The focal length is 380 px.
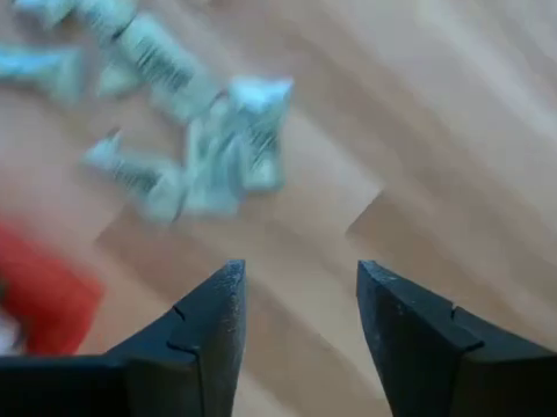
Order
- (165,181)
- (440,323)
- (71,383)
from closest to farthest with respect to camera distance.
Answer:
(71,383)
(440,323)
(165,181)

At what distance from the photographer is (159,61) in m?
0.204

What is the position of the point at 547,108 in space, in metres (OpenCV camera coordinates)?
(0.156, -0.058, 0.220)

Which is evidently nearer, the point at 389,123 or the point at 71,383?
the point at 71,383

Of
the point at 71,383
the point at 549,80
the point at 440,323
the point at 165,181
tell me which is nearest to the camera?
the point at 71,383

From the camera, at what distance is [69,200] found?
20.7 cm

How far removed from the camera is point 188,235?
0.692 ft

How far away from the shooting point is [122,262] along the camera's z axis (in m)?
0.209

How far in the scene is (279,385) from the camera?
0.215 metres

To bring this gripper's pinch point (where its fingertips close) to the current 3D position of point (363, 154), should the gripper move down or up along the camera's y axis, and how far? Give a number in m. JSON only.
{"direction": "up", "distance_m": 0.049}

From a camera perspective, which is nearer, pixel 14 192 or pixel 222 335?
pixel 222 335

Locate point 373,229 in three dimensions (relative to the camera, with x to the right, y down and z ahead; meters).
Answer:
(0.054, 0.012, 0.216)

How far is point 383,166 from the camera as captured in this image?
0.708 feet

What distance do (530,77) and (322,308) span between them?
0.180 metres

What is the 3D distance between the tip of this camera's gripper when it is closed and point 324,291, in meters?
0.112

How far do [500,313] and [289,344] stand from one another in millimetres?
125

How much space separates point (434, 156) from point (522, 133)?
5.4 cm

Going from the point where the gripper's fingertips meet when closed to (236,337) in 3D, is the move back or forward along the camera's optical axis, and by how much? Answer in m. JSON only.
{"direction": "back", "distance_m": 0.021}

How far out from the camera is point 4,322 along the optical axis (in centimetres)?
18.3

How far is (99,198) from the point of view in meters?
0.208

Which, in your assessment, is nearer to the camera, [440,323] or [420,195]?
[440,323]

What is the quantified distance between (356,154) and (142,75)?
0.127 metres

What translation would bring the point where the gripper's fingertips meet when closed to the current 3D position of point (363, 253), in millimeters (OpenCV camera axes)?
(40, 7, 107)

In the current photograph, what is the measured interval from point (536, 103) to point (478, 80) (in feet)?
0.122

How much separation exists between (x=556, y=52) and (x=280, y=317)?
0.221m

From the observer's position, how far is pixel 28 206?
0.206 meters

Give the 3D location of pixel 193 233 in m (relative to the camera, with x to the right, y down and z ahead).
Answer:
(-0.048, 0.014, 0.211)
